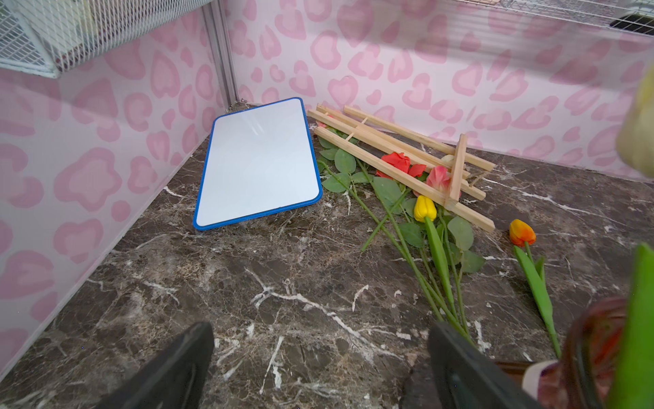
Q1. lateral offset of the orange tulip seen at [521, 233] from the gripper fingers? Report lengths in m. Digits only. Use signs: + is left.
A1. -0.330

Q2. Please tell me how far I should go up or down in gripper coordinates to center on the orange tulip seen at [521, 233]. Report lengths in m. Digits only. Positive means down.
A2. 0.121

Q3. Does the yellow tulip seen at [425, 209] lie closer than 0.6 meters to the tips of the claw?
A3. yes

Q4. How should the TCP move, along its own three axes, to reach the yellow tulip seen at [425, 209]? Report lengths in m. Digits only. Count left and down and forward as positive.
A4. (-0.176, 0.090, 0.272)

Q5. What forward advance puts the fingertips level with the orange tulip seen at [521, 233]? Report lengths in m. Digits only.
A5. 0.250

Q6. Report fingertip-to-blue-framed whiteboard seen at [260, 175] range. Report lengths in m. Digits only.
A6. 0.337

